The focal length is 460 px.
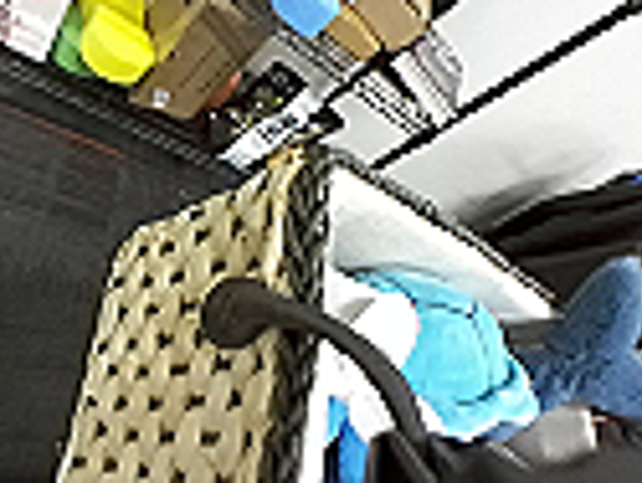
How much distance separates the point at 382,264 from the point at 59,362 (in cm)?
61.9

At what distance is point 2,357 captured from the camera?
0.656 metres

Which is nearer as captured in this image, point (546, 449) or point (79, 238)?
point (546, 449)

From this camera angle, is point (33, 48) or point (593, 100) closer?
point (33, 48)

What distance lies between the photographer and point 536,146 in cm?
167.7

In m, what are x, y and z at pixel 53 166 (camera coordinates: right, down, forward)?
(-0.475, -0.132, 0.822)

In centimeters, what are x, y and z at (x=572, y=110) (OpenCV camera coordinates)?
(84.4, -43.9, 154.7)

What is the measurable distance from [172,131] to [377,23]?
493mm

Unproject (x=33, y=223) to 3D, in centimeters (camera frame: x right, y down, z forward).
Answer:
(-47.4, -2.9, 75.9)

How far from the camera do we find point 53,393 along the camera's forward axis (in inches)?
26.91

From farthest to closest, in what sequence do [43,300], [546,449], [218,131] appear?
1. [218,131]
2. [43,300]
3. [546,449]

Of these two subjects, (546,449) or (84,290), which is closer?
(546,449)

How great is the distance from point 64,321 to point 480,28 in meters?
1.208

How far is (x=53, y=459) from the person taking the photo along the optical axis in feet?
2.151

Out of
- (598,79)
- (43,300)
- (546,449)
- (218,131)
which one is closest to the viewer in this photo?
(546,449)

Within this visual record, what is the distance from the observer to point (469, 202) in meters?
1.926

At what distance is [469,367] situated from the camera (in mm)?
296

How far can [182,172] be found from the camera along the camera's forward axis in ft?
3.368

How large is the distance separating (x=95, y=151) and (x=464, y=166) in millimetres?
1301

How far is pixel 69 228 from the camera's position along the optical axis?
79.7 cm

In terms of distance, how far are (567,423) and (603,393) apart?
4.3 centimetres

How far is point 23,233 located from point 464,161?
1.434m

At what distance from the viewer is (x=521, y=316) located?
0.422 meters
